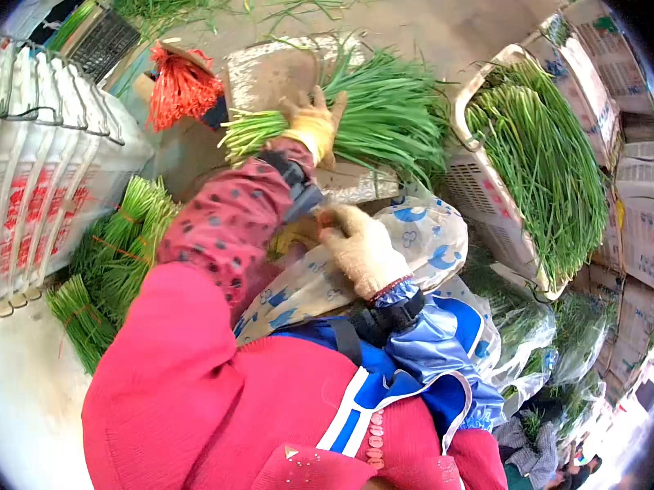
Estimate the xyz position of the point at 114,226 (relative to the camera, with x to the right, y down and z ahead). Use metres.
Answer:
(-0.677, -0.067, 0.589)

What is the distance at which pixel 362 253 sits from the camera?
301 millimetres

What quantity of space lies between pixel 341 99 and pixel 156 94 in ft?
1.674

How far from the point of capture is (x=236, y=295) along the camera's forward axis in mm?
236

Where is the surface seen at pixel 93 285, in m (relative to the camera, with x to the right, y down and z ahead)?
(-0.835, 0.139, 0.600)

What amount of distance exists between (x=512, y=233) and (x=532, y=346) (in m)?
0.321

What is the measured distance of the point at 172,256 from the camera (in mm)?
202

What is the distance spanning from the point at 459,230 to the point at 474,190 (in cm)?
34.1

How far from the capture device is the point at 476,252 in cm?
91.2

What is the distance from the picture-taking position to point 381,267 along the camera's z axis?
304 mm

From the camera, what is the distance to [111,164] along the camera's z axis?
0.546m

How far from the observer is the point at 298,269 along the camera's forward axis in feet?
1.415

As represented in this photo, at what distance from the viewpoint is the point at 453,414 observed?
0.181 meters

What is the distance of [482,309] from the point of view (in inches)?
22.38

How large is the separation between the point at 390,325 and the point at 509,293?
710mm

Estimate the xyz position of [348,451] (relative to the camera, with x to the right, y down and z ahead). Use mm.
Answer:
(17, 141, 128)

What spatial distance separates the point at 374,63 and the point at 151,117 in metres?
0.608
